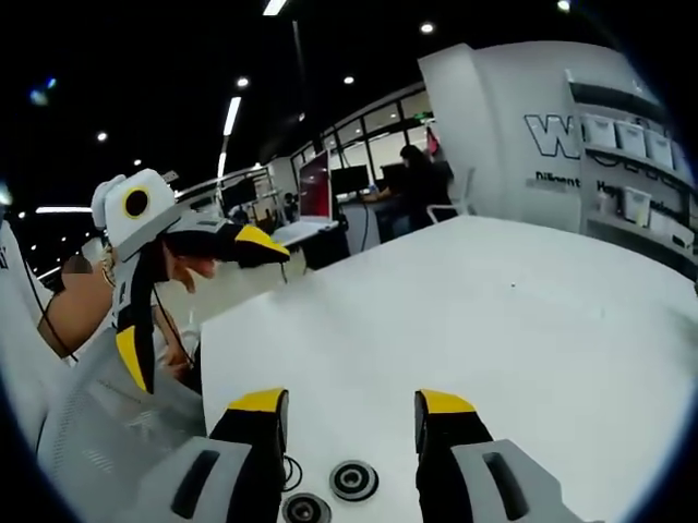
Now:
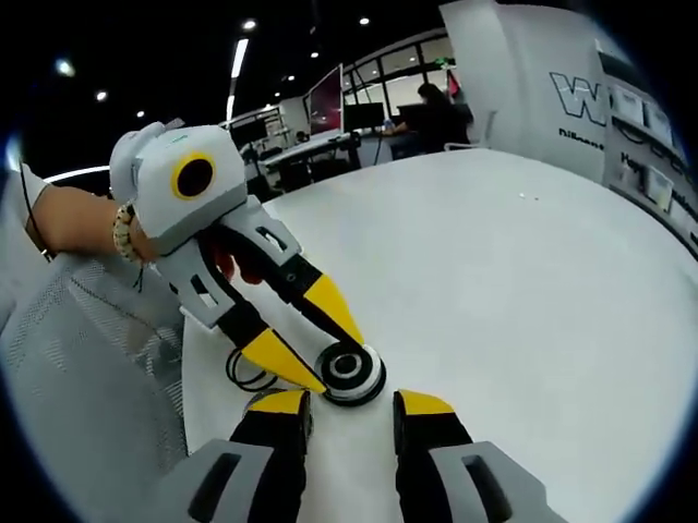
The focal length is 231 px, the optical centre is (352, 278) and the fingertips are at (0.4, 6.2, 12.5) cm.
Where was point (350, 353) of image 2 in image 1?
[353, 469]
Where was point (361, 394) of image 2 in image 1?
[363, 494]
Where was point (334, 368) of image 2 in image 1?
[343, 480]
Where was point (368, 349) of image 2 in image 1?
[365, 466]
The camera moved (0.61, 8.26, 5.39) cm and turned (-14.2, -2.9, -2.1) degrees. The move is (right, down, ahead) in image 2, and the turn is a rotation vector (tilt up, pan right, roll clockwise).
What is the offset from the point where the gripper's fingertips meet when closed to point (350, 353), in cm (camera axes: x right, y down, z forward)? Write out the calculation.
Match in image 1: (353, 469)
Lens distortion: too large to triangulate
Depth ~ 13.8 cm
Right of the camera ~ -0.1 cm
Down from the camera ~ 4.7 cm
Offset = (right, down, depth) - fingertips = (-0.1, 4.7, 13.8) - (0.4, 6.2, 12.5) = (-0.5, -1.5, 1.3) cm
Between the fingers? maybe
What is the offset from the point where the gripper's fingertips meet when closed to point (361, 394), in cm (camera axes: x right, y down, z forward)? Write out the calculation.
Match in image 1: (363, 494)
Lens distortion: too large to triangulate
Depth ~ 12.0 cm
Right of the camera ~ 0.5 cm
Down from the camera ~ 6.6 cm
Offset = (right, down, depth) - fingertips = (0.5, 6.6, 12.0) - (0.4, 6.2, 12.5) = (0.1, 0.4, -0.5) cm
Between the fingers? yes
